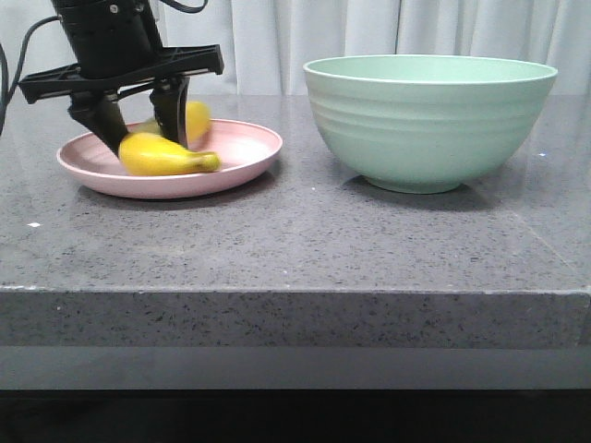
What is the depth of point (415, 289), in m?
0.251
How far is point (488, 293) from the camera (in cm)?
25.0
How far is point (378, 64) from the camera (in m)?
0.467
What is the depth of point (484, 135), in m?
0.311
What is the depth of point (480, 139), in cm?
31.3
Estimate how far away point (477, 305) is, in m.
0.252
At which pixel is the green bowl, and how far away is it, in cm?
(402, 124), 30.7 cm
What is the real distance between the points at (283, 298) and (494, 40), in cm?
73.3
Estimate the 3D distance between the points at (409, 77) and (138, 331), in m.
0.364
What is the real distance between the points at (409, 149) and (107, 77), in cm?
23.2
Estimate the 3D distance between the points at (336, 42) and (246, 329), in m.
0.687
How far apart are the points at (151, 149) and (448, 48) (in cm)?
66.0
